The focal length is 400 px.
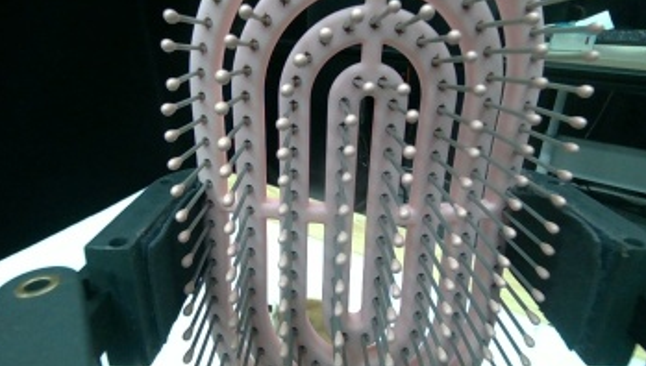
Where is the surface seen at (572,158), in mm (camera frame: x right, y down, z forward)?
(910, -91, 1460)

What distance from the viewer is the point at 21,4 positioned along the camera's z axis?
0.929 meters

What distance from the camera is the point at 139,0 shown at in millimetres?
1214

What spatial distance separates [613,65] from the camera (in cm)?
88.9

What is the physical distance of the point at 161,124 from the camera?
1.372 m

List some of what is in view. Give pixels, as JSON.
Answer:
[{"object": "pink hairbrush", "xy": [365, 191]}]

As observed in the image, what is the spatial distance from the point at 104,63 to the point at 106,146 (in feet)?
0.795

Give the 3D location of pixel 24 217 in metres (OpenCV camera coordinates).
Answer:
(-0.767, 0.088, 1.025)

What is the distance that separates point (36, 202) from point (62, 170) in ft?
0.339

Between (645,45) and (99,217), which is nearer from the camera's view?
(99,217)

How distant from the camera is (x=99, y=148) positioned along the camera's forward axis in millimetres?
1181

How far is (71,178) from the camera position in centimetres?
112.0

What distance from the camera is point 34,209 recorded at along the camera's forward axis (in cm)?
104.3

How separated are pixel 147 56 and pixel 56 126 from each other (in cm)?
36.3

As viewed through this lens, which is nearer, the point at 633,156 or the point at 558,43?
the point at 558,43

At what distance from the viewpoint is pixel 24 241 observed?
1.037 meters

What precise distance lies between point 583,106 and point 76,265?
5.196 feet
